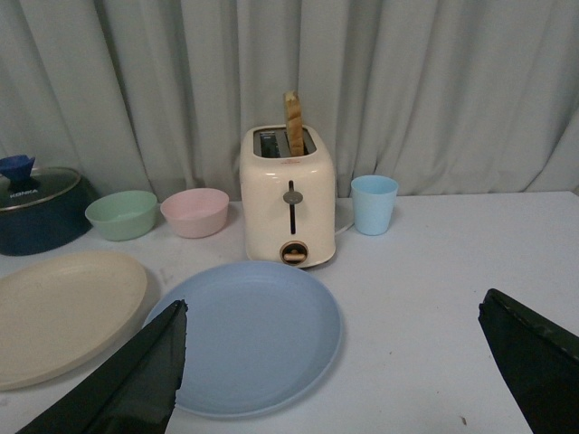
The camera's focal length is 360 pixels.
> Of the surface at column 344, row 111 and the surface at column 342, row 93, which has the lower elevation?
the surface at column 344, row 111
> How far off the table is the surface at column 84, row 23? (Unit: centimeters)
approximately 32.6 cm
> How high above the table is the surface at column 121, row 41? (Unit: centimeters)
approximately 29.9 cm
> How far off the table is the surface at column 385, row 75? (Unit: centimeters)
approximately 23.9 cm
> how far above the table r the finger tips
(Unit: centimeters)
approximately 26.8 cm
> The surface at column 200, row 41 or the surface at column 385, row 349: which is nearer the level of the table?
the surface at column 385, row 349
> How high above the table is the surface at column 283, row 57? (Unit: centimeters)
approximately 26.8 cm
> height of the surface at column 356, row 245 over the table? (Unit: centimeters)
approximately 0.0 cm
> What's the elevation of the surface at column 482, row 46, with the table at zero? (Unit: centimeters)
approximately 28.0 cm
